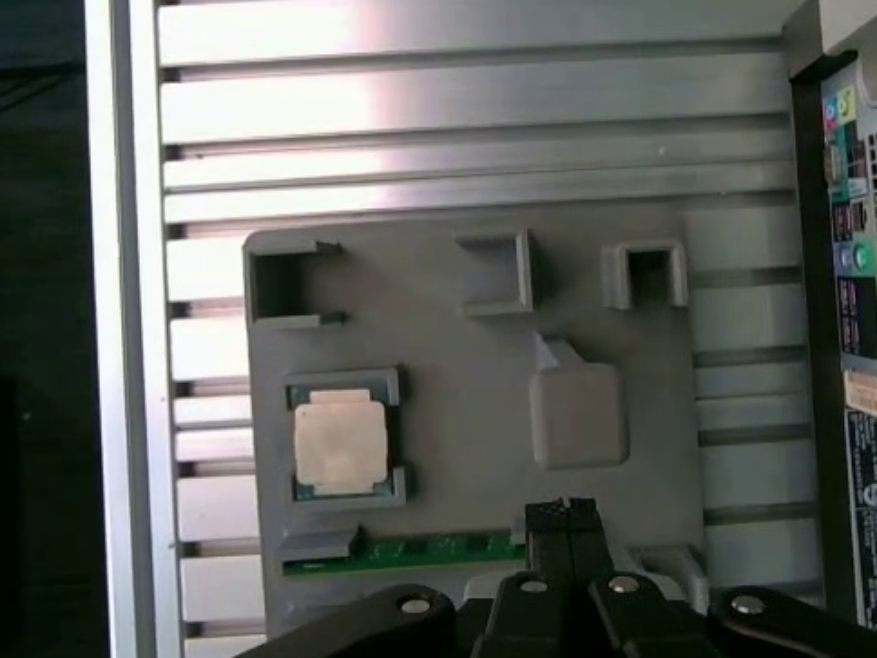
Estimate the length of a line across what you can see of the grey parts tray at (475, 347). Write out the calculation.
Physical size ≈ 21.7 cm
Edges: (255, 430), (692, 399)
Apparent size = √((692 − 255)² + (430 − 399)²) = 438 px
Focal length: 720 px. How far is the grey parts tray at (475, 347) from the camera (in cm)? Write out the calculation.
Distance from the camera = focal length × physical size ÷ apparent size = 720 × 21.7 ÷ 438 = 35.7 cm
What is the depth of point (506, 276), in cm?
35.7
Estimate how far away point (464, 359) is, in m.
0.355
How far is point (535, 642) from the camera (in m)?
0.092
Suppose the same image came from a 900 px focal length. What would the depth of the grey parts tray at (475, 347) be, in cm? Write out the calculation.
Distance from the camera = focal length × physical size ÷ apparent size = 900 × 21.7 ÷ 438 = 44.6 cm
